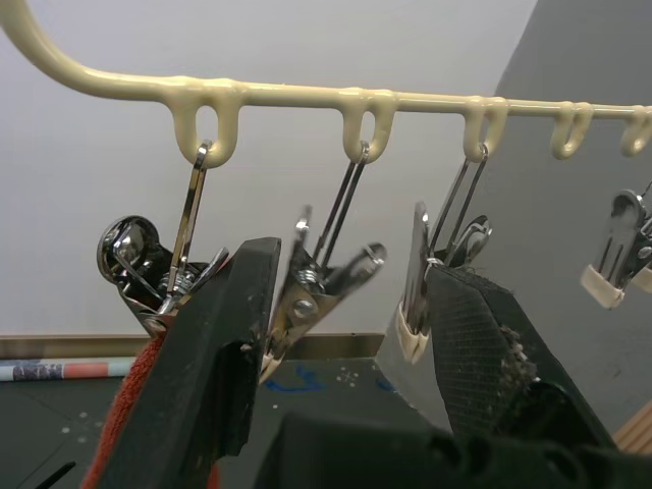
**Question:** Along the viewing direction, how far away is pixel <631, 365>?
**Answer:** Approximately 21.3 inches.

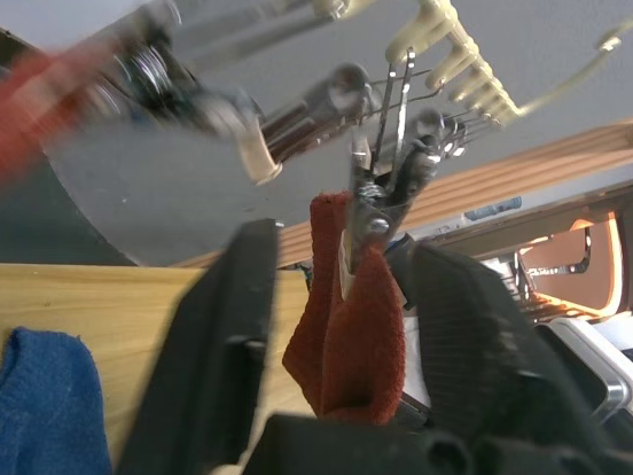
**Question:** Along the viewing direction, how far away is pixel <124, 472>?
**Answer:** Approximately 2.1 inches.

